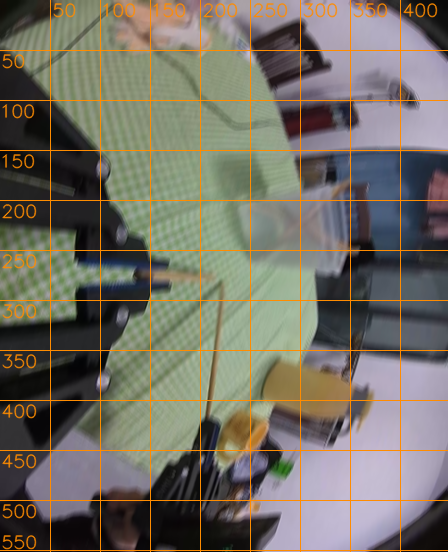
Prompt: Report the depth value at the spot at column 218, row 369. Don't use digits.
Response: Thirty-seven centimetres.

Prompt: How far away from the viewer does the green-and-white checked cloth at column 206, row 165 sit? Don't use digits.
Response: Thirty-two centimetres.

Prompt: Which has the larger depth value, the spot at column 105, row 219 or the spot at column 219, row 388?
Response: The spot at column 219, row 388.

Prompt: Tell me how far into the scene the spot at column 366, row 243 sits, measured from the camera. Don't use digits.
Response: Ninety-five centimetres.

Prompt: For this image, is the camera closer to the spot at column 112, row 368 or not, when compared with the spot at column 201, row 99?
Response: Yes.

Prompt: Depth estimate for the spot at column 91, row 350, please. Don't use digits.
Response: Six centimetres.

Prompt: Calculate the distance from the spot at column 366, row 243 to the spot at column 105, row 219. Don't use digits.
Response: One hundred twenty-four centimetres.

